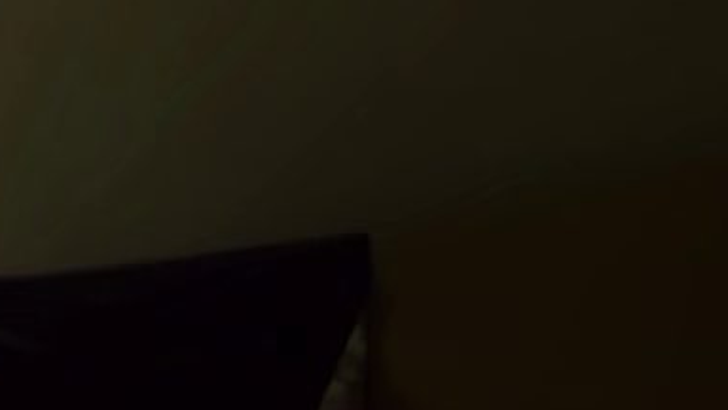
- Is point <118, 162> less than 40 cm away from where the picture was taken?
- no
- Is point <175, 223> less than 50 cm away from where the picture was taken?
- no
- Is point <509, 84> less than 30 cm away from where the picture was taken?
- no
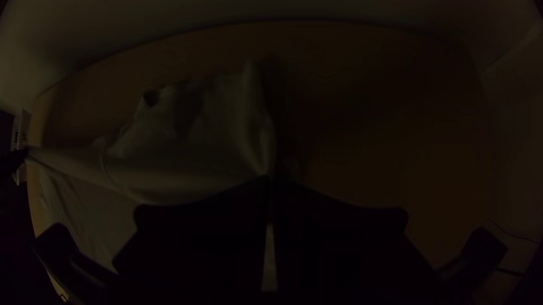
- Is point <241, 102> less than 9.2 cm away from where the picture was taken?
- no
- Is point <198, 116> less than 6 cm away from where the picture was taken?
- no
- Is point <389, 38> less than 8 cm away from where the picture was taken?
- no
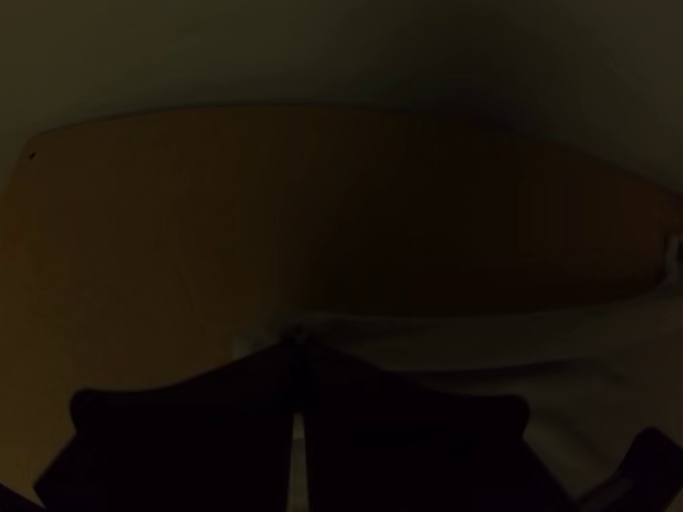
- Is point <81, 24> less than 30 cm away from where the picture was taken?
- yes
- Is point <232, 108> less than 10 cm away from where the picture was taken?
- no
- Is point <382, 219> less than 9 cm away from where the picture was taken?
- no
